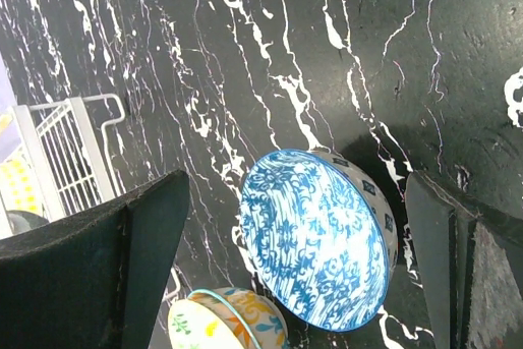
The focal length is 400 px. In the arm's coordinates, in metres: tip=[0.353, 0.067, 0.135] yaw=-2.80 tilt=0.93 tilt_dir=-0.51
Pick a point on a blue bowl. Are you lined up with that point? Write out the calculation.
Blue bowl: pixel (312, 232)
Where the gripper would land if lowered straight down: (435, 125)
Offset right in the picture ≈ -0.082 m
Offset up in the picture ≈ -0.092 m
Picture right, in the arm's axes = (cos(yaw), sin(yaw)) = (cos(-2.80), sin(-2.80)) = (-0.942, -0.335)
Picture up, in the arm's axes = (-sin(yaw), cos(yaw)) = (0.335, -0.942)
Move = offset right × picture right + offset up × picture up = -0.082 × (-0.942, -0.335) + (-0.092) × (0.335, -0.942) = (0.046, 0.114) m
Target = tip + move = (0.353, 0.067) + (0.046, 0.114) = (0.399, 0.181) m
Distance to move = √(0.046² + 0.114²) = 0.123 m
Lined up (within 0.02 m)? 0.123 ≥ 0.02, so no
